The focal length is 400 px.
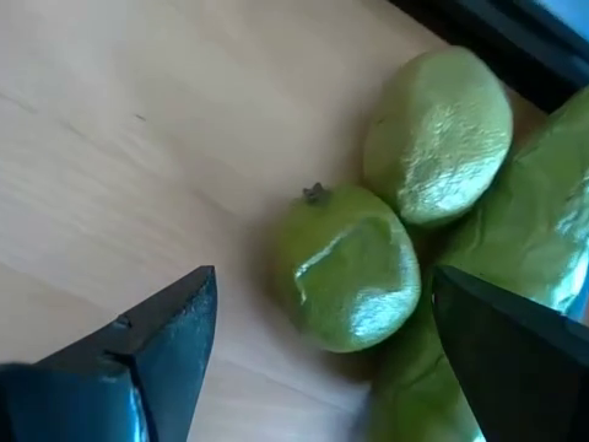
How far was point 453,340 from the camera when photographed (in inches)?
3.73

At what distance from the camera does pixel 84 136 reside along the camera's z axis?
128 millimetres

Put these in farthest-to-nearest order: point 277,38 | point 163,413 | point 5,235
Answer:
point 277,38, point 5,235, point 163,413

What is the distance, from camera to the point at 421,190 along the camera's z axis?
0.12 meters

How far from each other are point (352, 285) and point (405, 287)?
0.056 ft

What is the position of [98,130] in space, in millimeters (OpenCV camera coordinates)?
(-65, -30, 129)

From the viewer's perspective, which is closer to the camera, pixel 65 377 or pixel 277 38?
pixel 65 377

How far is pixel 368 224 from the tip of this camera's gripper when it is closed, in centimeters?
2.4

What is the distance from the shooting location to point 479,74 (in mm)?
129

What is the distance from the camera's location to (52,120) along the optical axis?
0.12 meters

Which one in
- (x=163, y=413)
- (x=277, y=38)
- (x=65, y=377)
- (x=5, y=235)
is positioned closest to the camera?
(x=65, y=377)

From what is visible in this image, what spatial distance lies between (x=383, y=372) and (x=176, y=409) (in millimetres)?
90

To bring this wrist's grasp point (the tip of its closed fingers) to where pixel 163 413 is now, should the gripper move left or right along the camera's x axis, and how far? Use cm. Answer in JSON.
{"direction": "left", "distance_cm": 3.1}

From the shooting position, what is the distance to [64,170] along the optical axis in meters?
0.13

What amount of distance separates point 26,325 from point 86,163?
56mm

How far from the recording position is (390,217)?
0.12 m

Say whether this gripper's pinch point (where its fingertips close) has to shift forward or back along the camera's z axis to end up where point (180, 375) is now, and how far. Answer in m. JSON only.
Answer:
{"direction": "back", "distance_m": 0.031}

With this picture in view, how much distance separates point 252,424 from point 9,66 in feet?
0.48

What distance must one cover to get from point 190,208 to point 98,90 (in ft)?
0.16

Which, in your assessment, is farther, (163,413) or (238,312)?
(238,312)

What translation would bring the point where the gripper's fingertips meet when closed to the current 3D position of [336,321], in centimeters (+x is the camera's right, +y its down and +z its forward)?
(0.5, 1.0, 0.5)

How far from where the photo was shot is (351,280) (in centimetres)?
11.4

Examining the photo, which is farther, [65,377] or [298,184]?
[298,184]

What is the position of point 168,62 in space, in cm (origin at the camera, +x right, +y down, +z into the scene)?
(-4.3, -5.5, 13.5)

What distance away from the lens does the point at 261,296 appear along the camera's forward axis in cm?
14.5

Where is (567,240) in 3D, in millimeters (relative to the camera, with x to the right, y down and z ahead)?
(88, 6, 130)

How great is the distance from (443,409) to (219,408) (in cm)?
7.6
